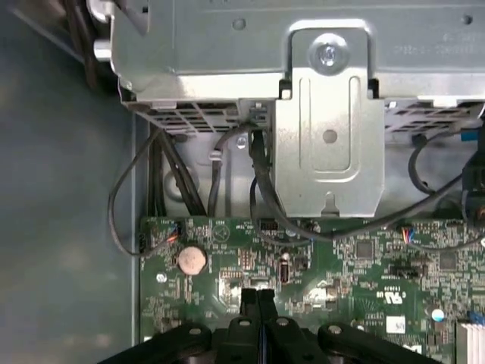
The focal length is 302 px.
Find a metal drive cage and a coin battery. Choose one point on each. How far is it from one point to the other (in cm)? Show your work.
Metal drive cage: pixel (329, 145), depth ~ 13.3 cm
Coin battery: pixel (191, 260), depth ~ 21.3 cm
Gap in the image plane ~ 10.3 cm
Depth gap = 21.3 - 13.3 = 8.0 cm
Total distance = sqrt(gap in the image plane**2 + depth gap**2) = sqrt(10.3**2 + 8.0**2) = 13.0 cm
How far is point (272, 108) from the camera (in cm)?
14.0
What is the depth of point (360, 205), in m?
0.13
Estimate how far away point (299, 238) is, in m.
0.21
